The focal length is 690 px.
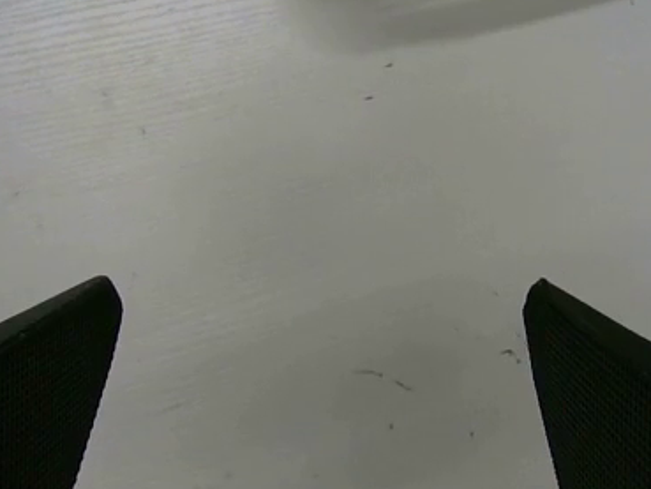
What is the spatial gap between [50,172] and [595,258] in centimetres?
32.3

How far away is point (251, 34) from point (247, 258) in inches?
4.95

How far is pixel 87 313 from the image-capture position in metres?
0.13

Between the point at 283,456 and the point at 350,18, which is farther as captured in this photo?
the point at 283,456

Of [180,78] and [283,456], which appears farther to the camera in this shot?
[283,456]

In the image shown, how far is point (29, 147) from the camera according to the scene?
378 millimetres

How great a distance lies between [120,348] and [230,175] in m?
0.12

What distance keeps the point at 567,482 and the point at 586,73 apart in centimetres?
33.5

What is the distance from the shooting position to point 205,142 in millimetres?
387

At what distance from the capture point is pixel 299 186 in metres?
0.40

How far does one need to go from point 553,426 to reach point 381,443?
30.7 centimetres

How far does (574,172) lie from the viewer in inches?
16.15

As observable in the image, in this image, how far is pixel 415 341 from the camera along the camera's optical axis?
41.6 centimetres

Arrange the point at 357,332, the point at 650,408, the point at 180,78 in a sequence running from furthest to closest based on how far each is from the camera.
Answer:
the point at 357,332 > the point at 180,78 > the point at 650,408

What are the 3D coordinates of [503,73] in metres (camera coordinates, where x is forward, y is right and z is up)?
(0.397, 0.104, 0.100)

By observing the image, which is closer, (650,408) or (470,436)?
(650,408)

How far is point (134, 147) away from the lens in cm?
38.3

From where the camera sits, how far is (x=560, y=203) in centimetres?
41.2

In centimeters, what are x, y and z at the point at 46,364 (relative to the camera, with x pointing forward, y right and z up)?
(11.7, -4.6, -2.0)

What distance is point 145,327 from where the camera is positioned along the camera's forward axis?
0.40 m

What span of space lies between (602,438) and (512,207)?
317mm

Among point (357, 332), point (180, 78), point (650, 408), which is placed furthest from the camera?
point (357, 332)

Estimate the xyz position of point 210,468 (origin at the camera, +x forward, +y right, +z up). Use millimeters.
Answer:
(416, -68, -132)
